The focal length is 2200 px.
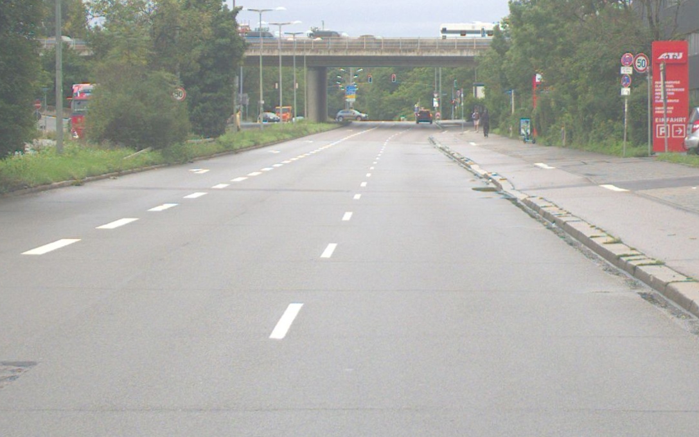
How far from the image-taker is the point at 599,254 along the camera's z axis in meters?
24.0

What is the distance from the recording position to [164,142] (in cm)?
6674

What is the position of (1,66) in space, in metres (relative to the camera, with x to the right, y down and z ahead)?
(-6.12, -2.66, 38.95)

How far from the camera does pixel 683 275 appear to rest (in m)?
19.4

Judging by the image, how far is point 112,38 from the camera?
75288 millimetres

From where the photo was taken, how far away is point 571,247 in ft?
82.2

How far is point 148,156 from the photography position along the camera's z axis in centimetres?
6018

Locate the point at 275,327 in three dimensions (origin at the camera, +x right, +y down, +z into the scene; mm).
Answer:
(-520, 756, 15467)

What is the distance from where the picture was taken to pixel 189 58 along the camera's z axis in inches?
3001

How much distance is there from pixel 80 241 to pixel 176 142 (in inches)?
1668

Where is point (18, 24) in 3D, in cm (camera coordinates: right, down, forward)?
(-590, -345, 3949)

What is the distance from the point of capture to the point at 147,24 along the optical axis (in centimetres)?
7095

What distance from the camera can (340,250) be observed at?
24353 millimetres

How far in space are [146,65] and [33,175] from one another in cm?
2799
